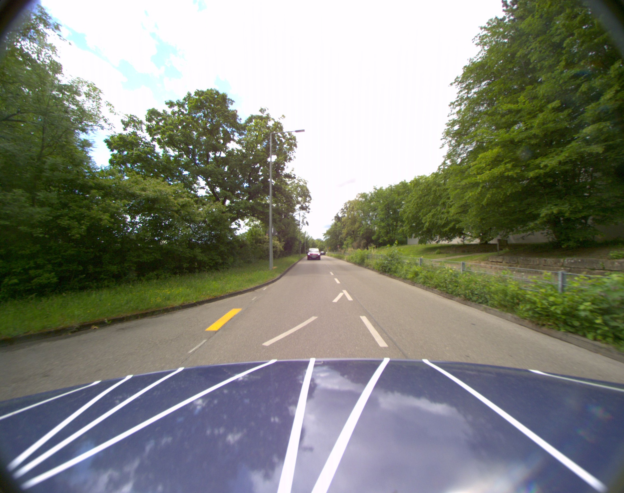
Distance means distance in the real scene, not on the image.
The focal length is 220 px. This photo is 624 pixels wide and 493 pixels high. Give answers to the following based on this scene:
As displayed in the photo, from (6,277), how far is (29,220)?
1652mm

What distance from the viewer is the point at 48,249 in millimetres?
5867

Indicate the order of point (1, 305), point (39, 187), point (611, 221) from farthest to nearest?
point (611, 221), point (39, 187), point (1, 305)

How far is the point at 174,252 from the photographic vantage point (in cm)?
997

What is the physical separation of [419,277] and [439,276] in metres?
0.90

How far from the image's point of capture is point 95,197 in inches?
267

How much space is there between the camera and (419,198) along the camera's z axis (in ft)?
82.8

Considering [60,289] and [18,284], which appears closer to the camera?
[18,284]

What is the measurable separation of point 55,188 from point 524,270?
18660 millimetres

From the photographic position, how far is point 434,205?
26728 millimetres

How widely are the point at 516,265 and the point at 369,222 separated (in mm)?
39861

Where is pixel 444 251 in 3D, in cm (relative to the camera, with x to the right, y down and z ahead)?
(1555, 36, 2592)

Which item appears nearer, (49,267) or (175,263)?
(49,267)

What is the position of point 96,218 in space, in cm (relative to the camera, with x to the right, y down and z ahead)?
(-593, -82, 601)

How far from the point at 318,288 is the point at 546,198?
36.0 feet

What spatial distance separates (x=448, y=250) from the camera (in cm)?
2601

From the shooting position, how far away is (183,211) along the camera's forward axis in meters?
10.4

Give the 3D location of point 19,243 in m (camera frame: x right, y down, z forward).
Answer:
(-7.47, -0.13, 5.58)

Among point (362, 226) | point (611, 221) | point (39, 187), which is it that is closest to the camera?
point (39, 187)

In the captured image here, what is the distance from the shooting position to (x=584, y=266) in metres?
8.47

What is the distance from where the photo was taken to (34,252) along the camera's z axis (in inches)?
223

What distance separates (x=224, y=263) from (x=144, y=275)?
15.2ft

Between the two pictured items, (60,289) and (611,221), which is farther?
(611,221)
